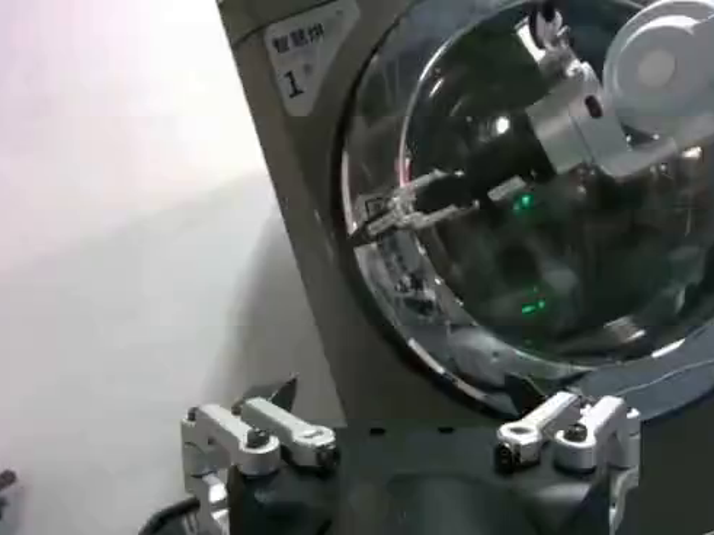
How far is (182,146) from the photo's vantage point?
5.161 ft

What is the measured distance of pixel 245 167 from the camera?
155.7cm

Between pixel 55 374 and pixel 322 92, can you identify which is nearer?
pixel 322 92

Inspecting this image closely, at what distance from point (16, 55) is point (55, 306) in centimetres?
86.3

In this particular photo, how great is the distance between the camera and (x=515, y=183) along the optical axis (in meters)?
0.365

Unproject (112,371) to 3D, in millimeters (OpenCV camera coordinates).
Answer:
(-704, 301, 1419)

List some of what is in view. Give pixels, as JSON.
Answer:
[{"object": "door", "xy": [572, 189]}]

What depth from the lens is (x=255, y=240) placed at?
4.946 ft

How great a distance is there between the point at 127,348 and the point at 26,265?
1.333ft

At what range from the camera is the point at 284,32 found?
62.4 cm

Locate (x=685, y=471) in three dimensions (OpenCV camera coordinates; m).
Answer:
(0.374, 0.232, 0.518)

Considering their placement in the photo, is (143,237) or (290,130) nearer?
(290,130)

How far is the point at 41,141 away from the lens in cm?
157.9

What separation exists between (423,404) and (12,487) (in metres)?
1.355

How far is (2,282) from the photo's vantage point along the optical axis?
148.0cm

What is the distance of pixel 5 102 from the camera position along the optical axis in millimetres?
1610

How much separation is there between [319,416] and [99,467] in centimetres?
61.9

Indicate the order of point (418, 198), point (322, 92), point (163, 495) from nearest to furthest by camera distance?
point (418, 198), point (322, 92), point (163, 495)
